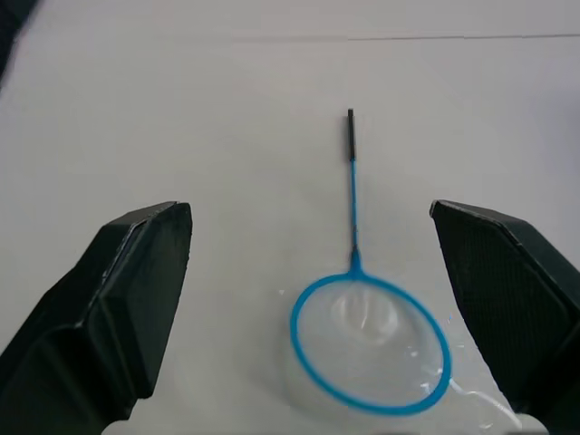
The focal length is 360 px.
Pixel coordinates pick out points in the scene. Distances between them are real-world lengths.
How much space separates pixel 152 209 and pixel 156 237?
0.034 feet

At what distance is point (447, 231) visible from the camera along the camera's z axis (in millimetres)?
91

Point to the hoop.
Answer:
[371,343]

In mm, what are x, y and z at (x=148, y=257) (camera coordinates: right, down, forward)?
(-27, 8, 69)

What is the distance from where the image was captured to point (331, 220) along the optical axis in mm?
162

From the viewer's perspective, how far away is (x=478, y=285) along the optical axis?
0.08 m

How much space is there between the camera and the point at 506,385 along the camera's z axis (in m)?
0.07

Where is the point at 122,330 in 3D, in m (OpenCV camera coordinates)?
(-0.029, 0.020, 0.062)

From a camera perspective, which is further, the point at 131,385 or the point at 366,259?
the point at 366,259

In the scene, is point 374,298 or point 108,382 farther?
point 374,298

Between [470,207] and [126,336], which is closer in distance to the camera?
[126,336]

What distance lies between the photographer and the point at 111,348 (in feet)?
0.20

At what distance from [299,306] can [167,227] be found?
0.255 feet

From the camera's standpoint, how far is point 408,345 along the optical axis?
0.429ft

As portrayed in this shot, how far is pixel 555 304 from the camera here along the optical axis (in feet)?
0.19

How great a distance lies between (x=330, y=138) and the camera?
0.19 meters
